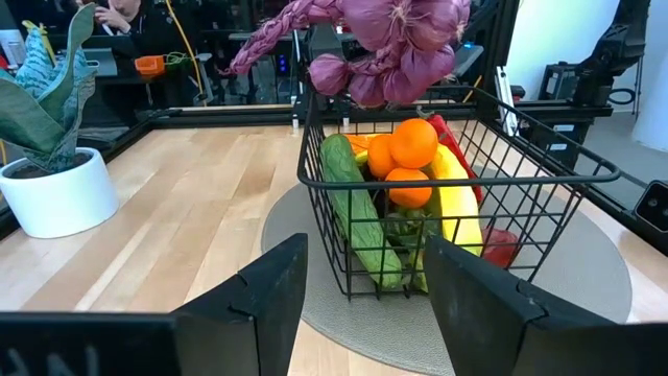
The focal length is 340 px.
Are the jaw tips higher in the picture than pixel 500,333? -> yes
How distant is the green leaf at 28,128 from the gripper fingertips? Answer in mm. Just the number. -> 398
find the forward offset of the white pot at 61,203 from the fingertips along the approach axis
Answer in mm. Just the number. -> 243
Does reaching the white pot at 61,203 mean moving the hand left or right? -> left
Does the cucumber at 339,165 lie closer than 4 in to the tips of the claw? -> no
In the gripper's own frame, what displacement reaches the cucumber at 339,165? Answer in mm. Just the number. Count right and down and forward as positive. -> [-8, 30, 210]
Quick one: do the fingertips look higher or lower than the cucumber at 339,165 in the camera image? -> lower
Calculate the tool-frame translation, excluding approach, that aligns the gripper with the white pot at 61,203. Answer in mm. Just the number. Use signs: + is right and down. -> [-315, 82]
